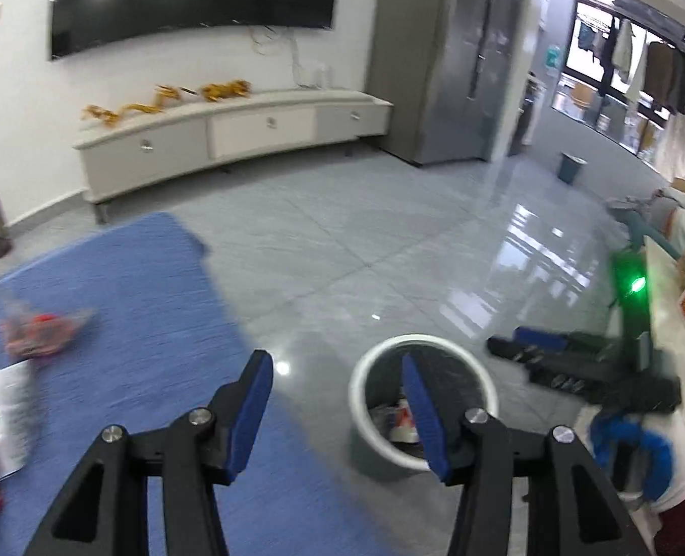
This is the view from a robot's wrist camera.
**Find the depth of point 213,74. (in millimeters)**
1253 mm or so.

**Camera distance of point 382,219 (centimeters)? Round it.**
Point 382,219 sits about 133 cm away.

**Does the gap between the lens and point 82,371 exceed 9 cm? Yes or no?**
Yes.

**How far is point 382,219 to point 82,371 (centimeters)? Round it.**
Just about 125 cm.

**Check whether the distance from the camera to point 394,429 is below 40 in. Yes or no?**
Yes.

